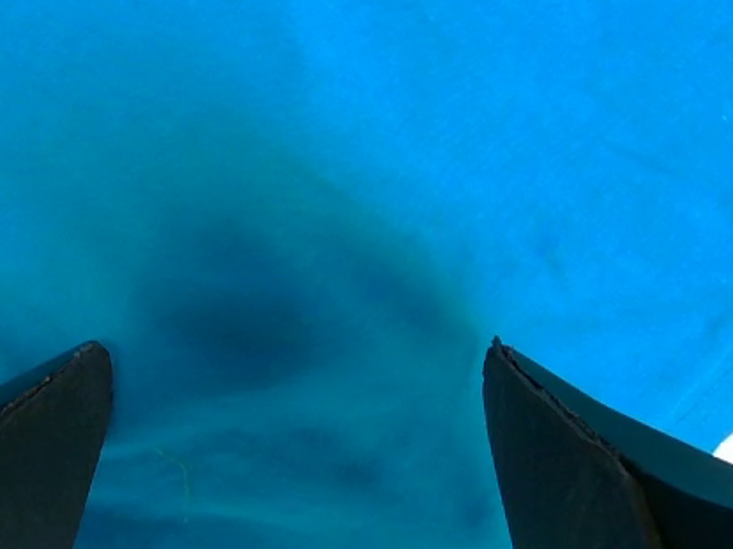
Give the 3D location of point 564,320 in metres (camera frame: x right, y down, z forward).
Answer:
(0.049, 0.011, 0.174)

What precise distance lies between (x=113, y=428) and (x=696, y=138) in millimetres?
156

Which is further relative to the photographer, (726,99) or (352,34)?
(726,99)

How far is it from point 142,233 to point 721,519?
123 mm

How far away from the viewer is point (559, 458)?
104 mm

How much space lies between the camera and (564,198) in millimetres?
168

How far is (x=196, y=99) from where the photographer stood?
146 mm

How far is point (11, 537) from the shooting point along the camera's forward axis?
0.098 meters

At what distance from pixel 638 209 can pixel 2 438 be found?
0.481 feet

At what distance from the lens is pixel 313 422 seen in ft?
0.548

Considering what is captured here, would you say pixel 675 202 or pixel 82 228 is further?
pixel 675 202

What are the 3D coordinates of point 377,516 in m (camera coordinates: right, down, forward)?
(0.003, 0.062, 0.176)

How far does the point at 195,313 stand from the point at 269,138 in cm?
4.3

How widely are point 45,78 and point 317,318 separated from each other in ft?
0.256

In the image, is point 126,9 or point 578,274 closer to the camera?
point 126,9

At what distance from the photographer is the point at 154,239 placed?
0.150 metres

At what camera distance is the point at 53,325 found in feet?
0.492

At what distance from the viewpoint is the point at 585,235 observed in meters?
0.171

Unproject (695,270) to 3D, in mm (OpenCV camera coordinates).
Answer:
(83, -1, 179)

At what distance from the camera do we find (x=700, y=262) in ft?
0.588

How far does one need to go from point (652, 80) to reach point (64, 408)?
0.482ft
